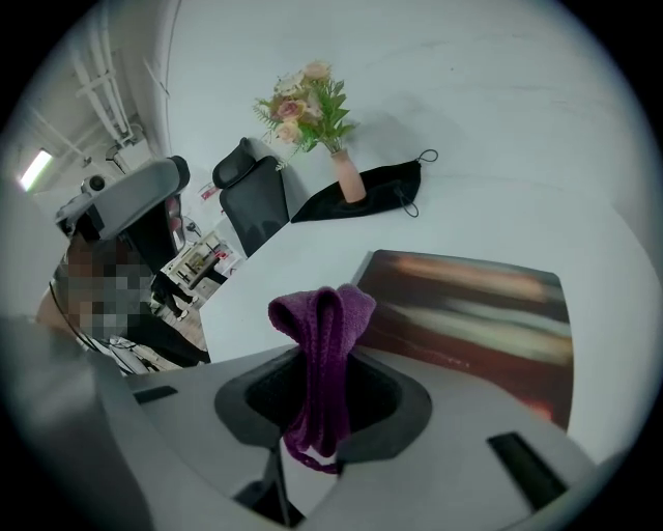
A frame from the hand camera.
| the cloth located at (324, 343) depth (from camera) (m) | 0.087 |
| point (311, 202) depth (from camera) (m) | 0.460 |
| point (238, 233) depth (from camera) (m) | 0.900 |
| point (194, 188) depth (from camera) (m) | 0.977 |
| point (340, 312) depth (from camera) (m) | 0.095 |
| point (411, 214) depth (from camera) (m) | 0.258 |
